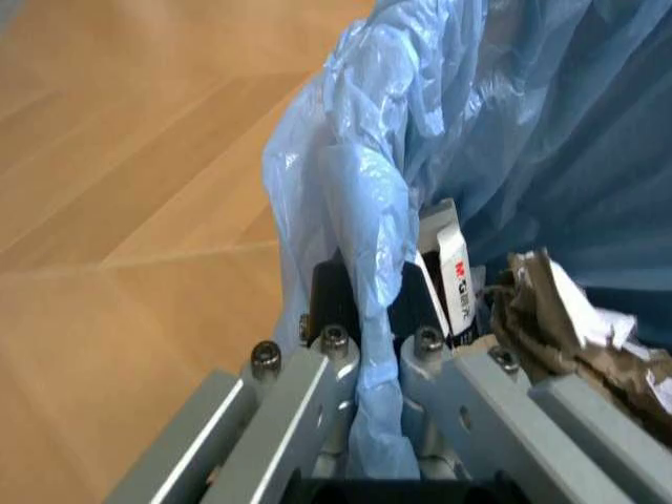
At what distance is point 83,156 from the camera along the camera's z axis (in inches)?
26.96

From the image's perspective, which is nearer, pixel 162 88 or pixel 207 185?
pixel 207 185

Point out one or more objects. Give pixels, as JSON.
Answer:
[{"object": "liner", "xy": [362, 211]}]

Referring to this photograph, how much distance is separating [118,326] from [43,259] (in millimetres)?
186

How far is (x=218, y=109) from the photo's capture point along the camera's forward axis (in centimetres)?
77.2

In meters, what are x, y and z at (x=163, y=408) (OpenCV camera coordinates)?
(-0.227, 0.154, 0.445)

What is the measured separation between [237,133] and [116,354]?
1.327 feet

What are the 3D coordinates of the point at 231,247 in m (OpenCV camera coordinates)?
(-0.177, -0.007, 0.581)

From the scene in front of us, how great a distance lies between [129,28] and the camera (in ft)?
3.110

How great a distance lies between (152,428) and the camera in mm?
432

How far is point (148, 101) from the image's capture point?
2.570ft

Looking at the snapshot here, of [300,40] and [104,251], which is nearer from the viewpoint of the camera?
[104,251]

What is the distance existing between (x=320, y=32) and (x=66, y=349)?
2.697 ft

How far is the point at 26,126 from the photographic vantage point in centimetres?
72.9

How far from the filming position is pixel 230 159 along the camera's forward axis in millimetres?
690

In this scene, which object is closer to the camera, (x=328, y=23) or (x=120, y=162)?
(x=120, y=162)

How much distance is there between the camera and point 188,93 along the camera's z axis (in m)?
0.800

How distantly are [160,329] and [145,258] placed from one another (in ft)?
0.381
